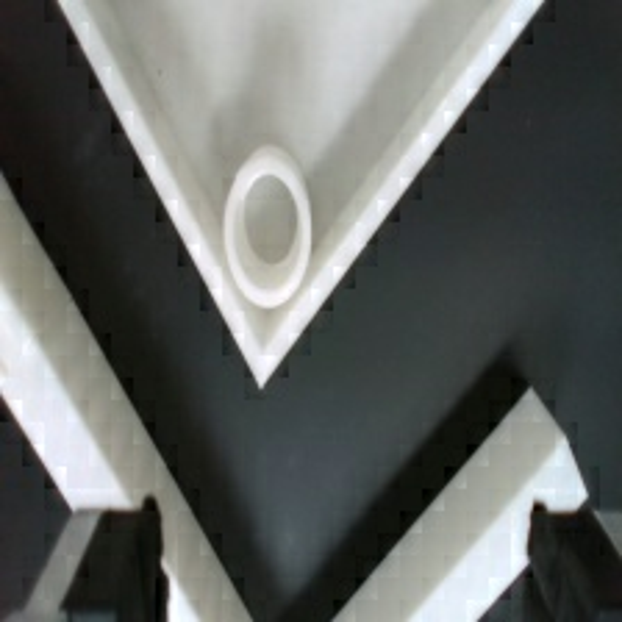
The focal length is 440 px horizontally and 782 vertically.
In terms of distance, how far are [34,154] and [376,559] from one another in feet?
0.60

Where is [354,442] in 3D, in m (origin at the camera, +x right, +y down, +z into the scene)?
(0.018, 0.036, 0.207)

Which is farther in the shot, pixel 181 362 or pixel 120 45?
pixel 181 362

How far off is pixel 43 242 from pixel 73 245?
1.2 centimetres

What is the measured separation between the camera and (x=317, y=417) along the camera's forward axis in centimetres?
20.4

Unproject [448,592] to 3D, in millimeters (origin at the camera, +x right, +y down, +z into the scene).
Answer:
(58, 70, 191)

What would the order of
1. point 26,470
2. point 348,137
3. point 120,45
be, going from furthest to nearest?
1. point 26,470
2. point 348,137
3. point 120,45

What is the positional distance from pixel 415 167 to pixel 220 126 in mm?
79

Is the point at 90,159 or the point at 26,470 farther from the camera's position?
the point at 26,470

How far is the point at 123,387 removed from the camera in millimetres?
197

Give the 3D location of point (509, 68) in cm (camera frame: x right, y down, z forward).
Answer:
(7.9, -5.5, 18.0)

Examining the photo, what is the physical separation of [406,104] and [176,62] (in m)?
0.09

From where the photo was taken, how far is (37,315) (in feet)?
0.56

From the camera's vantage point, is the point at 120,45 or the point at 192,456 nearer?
the point at 120,45

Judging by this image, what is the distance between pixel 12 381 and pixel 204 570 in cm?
8.7

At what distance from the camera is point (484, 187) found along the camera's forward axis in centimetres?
18.9

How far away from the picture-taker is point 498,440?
20.2 cm

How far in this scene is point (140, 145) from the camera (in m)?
0.15

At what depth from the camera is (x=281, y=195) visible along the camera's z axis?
0.18 metres

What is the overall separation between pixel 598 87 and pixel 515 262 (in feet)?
0.17

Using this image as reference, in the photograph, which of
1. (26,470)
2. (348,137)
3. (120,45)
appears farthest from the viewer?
(26,470)

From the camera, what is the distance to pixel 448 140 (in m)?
0.18

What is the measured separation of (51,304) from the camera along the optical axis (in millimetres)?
178
